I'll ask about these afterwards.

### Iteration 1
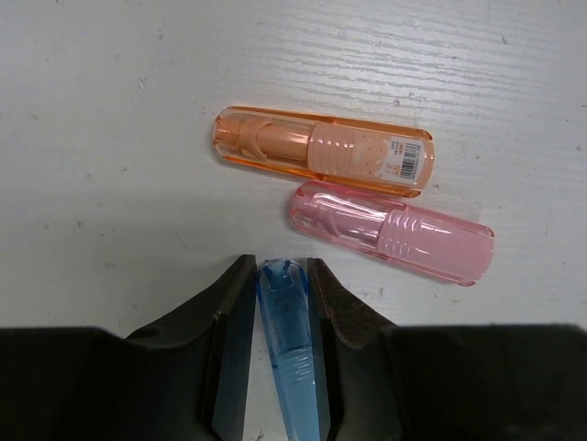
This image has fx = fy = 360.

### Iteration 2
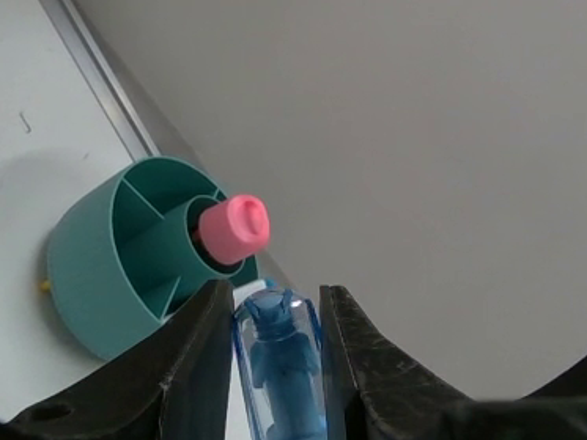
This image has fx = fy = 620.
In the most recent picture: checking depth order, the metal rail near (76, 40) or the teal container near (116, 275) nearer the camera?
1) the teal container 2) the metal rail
1

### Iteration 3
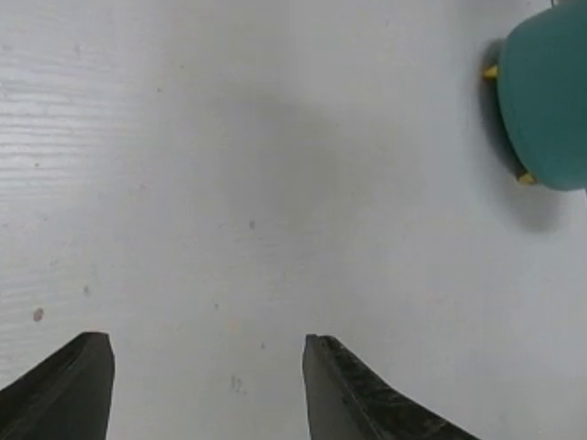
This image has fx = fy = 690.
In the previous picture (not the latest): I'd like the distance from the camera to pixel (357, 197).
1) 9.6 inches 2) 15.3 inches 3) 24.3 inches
3
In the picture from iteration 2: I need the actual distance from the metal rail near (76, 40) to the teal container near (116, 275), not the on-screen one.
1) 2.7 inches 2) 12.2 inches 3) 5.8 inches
2
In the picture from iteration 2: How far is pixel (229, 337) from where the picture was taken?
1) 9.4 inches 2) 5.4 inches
2
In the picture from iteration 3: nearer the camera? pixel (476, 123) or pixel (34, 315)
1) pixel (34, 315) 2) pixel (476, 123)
1
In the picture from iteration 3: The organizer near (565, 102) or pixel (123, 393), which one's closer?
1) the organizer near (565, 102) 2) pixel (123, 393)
2
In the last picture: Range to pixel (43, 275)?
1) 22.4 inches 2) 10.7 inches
2
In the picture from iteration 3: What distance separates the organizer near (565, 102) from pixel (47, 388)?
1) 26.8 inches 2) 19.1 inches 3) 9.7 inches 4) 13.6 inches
2
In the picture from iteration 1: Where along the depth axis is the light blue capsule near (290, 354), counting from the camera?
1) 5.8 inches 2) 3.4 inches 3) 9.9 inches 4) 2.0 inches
1
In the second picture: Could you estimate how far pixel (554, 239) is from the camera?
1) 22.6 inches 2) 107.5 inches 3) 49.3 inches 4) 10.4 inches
1
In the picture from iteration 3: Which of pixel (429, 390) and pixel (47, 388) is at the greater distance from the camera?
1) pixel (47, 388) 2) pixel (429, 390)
2
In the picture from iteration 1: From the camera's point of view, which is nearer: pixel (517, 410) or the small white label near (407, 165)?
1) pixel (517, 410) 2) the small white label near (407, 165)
1
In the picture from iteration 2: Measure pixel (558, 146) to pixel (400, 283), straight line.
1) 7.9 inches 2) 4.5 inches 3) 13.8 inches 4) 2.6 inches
1
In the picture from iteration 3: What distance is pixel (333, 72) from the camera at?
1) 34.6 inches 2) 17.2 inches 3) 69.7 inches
2
